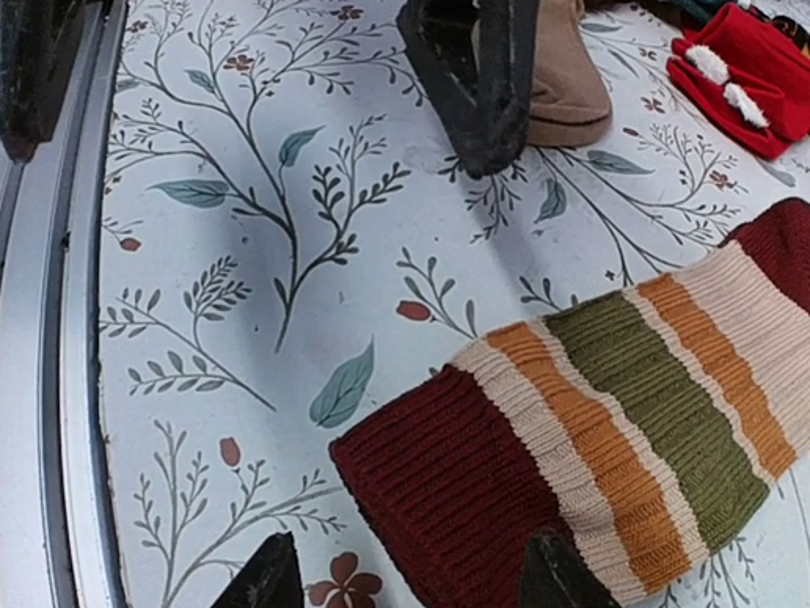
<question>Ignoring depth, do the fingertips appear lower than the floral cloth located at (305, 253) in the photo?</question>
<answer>yes</answer>
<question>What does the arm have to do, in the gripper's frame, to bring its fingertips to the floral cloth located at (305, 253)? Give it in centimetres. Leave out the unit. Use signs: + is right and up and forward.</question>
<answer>(-3.4, 2.0, 10.3)</answer>
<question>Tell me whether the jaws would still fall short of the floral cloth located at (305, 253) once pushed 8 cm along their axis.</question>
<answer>yes</answer>
